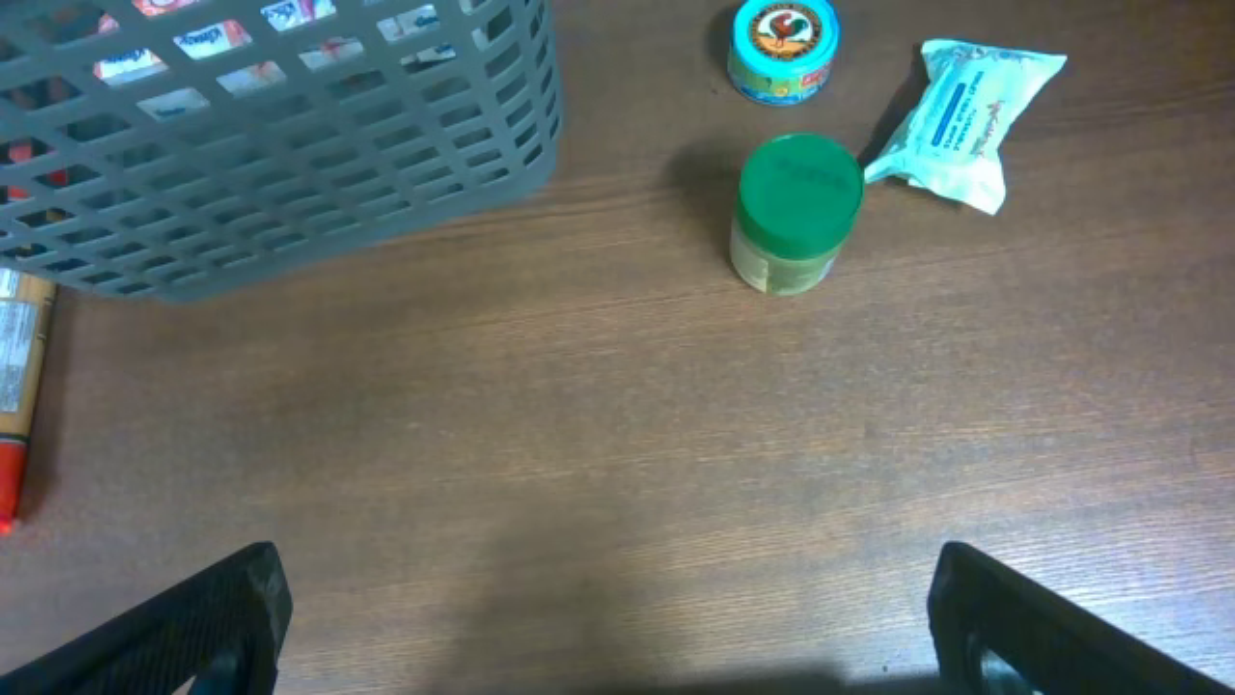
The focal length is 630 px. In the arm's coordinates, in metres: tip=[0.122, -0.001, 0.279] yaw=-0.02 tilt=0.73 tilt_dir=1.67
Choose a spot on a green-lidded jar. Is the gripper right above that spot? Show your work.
Green-lidded jar: pixel (799, 192)
Going straight down, the gripper lands at: (666, 548)
Offset right in the image ≈ 0.077 m
Offset up in the image ≈ 0.185 m
Image right, in the arm's axes = (cos(yaw), sin(yaw)) = (cos(-0.02), sin(-0.02)) = (1.000, -0.020)
Image up, in the arm's axes = (-sin(yaw), cos(yaw)) = (0.020, 1.000)
Move = offset right · image right + offset up · image up = 0.077 · (1.000, -0.020) + 0.185 · (0.020, 1.000) = (0.081, 0.183) m
Goal = tip + move = (0.122, -0.001) + (0.081, 0.183) = (0.203, 0.182) m
Length of the move = √(0.081² + 0.183²) = 0.200 m
Lined up (within 0.02 m)? 0.200 ≥ 0.02, so no
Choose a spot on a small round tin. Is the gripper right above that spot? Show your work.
Small round tin: pixel (786, 31)
Going straight down, the gripper lands at: (666, 548)
Offset right in the image ≈ 0.089 m
Offset up in the image ≈ 0.338 m
Image right, in the arm's axes = (cos(yaw), sin(yaw)) = (cos(-0.02), sin(-0.02)) = (1.000, -0.020)
Image up, in the arm's axes = (-sin(yaw), cos(yaw)) = (0.020, 1.000)
Move = offset right · image right + offset up · image up = 0.089 · (1.000, -0.020) + 0.338 · (0.020, 1.000) = (0.096, 0.336) m
Goal = tip + move = (0.122, -0.001) + (0.096, 0.336) = (0.218, 0.335) m
Length of the move = √(0.096² + 0.336²) = 0.349 m
Lined up (within 0.02 m)? 0.349 ≥ 0.02, so no
